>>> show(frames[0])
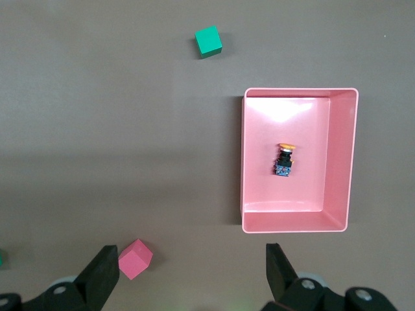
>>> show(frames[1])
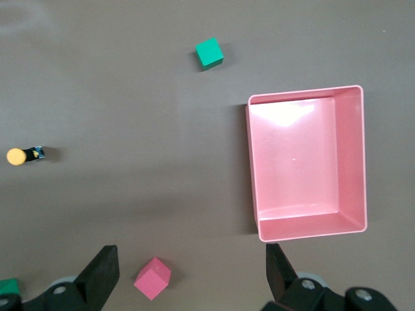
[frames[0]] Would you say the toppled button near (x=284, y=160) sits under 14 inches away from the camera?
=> Nope
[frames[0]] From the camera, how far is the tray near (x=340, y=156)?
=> 23.5 inches
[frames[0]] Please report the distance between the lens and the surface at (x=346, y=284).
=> 27.7 inches
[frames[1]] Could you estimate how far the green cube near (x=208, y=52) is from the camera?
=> 21.6 inches
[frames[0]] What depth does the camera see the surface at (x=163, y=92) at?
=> 24.0 inches
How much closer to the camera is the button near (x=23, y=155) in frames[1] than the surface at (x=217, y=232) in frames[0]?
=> 6.2 inches
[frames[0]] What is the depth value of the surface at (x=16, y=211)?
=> 25.8 inches
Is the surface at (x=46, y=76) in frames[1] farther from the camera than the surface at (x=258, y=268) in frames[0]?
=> Nope
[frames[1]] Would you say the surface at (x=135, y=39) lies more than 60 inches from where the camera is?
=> Nope
